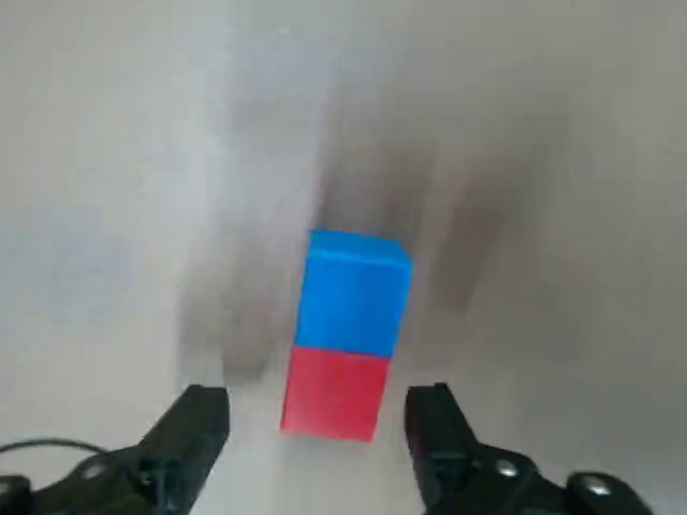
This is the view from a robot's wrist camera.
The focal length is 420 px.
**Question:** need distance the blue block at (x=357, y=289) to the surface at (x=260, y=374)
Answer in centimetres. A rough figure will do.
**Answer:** 8 centimetres

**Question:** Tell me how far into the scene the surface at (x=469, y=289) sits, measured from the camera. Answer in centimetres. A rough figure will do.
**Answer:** 18 centimetres

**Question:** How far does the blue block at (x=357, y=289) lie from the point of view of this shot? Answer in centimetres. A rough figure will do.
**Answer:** 14 centimetres

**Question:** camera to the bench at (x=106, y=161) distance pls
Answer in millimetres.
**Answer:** 158 millimetres

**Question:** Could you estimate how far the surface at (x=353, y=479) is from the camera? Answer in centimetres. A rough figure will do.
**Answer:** 20 centimetres

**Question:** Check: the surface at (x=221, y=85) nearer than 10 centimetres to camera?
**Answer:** no

